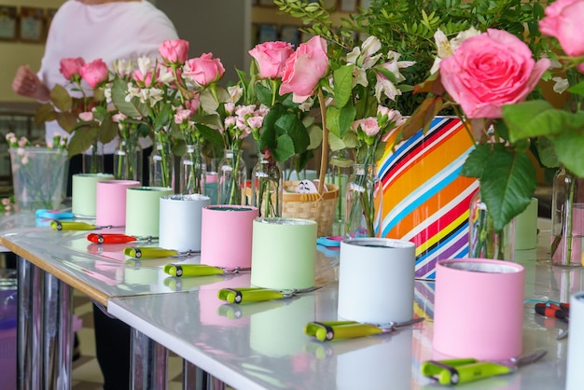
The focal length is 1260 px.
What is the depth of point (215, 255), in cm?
210.1
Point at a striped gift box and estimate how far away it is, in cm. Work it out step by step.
Location: (428, 191)
Opposite edges: (428, 277), (434, 118)
Apparent size = √((434 - 428)² + (277 - 118)²) = 159 px
Physical size ≈ 25.8 cm
Depth = focal length × physical size / apparent size = 1260 × 25.8 / 159 = 204.5 cm
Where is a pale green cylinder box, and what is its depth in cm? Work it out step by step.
Location: (284, 253)
Opposite edges: (279, 289), (287, 218)
Apparent size = √((287 - 279)² + (289 - 218)²) = 71 px
Physical size ≈ 11.0 cm
Depth = focal length × physical size / apparent size = 1260 × 11.0 / 71 = 195.2 cm
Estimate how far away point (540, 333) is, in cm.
175.2
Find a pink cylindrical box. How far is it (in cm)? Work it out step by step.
Location: (479, 309)
Opposite edges: (479, 258), (479, 358)
Apparent size = 358 - 258 = 100 px
Physical size ≈ 12.8 cm
Depth = focal length × physical size / apparent size = 1260 × 12.8 / 100 = 161.3 cm
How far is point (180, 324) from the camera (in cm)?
176.0
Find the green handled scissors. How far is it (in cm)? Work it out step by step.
Location: (474, 368)
Opposite edges: (422, 373), (545, 354)
Apparent size = √((545 - 422)² + (373 - 354)²) = 124 px
Physical size ≈ 15.3 cm
Depth = focal length × physical size / apparent size = 1260 × 15.3 / 124 = 155.5 cm
